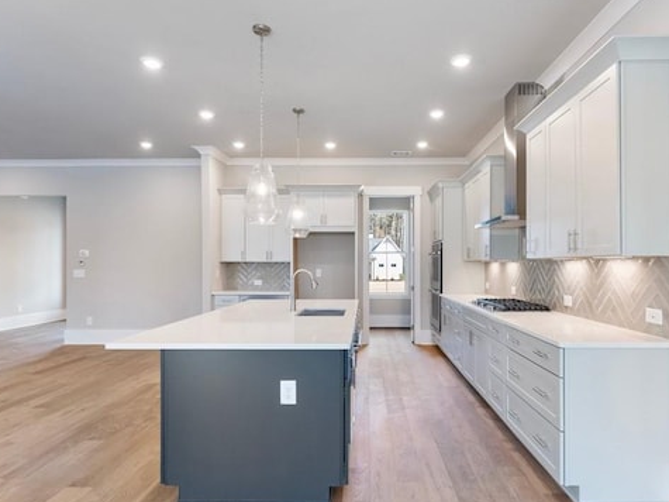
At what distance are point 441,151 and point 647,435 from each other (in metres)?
4.80

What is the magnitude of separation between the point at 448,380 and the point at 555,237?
7.46ft

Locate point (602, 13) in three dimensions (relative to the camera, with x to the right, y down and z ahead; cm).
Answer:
(177, -156, 269)

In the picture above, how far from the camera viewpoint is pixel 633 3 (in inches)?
95.5

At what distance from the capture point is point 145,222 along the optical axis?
701cm

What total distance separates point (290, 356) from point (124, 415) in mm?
2291

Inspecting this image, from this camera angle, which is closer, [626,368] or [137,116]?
[626,368]

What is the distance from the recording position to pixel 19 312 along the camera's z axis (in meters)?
8.68

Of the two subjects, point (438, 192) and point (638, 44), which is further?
point (438, 192)

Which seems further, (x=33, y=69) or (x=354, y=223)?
(x=354, y=223)

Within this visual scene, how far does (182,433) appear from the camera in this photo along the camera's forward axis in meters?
2.32

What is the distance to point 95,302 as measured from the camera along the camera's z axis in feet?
23.1

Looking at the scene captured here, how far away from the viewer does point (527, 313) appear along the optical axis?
10.8ft

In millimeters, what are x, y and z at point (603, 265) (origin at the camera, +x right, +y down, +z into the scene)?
(1873, 104, 2784)

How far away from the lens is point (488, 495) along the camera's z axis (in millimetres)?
2259

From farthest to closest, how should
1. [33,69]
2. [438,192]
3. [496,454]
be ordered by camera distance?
[438,192] > [33,69] > [496,454]

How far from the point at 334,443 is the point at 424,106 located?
3.51 meters

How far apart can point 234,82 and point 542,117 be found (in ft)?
8.82

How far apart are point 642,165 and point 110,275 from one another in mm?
7239

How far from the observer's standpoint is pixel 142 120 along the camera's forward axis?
511 cm

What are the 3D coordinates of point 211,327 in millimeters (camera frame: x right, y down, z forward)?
(-755, 480, 2640)

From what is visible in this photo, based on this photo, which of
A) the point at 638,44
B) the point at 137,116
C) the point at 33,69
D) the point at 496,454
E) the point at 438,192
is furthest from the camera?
the point at 438,192

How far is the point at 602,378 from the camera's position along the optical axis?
2.11 m
